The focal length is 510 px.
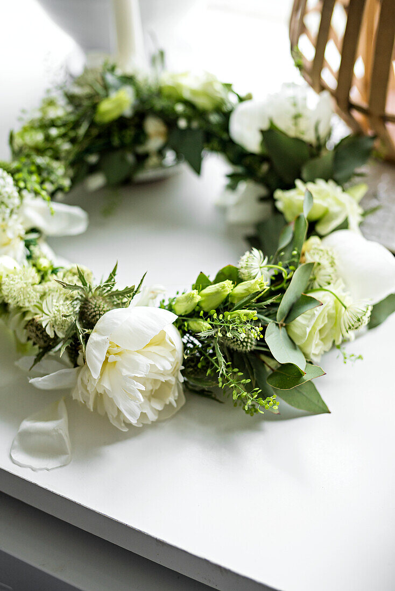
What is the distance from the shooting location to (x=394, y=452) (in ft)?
1.64

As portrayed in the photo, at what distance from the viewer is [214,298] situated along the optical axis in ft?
1.67

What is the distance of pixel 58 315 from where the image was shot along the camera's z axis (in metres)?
0.49

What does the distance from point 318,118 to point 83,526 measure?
58 cm

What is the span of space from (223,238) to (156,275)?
139 mm

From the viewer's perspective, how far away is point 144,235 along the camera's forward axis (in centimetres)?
81

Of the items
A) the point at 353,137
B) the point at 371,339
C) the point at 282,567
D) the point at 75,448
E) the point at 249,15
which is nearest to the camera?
the point at 282,567

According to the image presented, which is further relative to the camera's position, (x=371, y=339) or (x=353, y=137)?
(x=353, y=137)

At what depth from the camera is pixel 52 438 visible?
495 mm

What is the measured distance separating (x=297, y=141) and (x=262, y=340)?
323 mm

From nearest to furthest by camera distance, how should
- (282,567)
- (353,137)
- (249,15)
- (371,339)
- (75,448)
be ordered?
(282,567) < (75,448) < (371,339) < (353,137) < (249,15)

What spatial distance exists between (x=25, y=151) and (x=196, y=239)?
0.29 metres

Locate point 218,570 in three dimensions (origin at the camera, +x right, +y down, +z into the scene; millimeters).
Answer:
(17, 224, 417)

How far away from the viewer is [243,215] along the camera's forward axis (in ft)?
2.62

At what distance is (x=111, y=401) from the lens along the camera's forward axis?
0.48m

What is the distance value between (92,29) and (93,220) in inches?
15.6

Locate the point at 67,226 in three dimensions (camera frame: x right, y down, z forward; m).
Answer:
(-0.19, -0.10, 0.75)

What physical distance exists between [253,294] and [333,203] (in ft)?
0.67

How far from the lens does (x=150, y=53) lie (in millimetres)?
974

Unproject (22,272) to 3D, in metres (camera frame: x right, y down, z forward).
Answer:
(-0.19, -0.02, 0.55)

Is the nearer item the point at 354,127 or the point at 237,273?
the point at 237,273

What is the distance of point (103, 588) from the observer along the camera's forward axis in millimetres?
471

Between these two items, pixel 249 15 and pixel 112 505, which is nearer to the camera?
pixel 112 505
